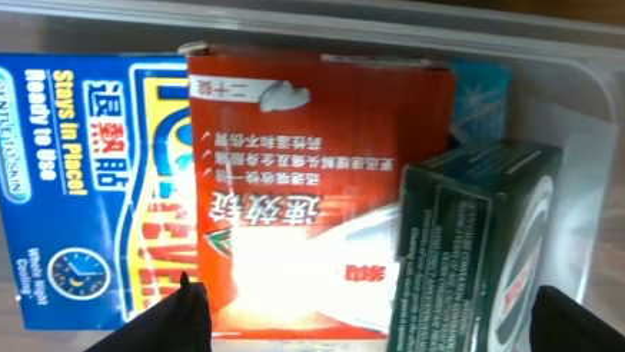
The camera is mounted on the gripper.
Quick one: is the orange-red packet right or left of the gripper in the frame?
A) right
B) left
B

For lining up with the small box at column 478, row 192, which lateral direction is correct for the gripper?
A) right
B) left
A

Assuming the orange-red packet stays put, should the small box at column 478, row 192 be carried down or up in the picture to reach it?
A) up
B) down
A

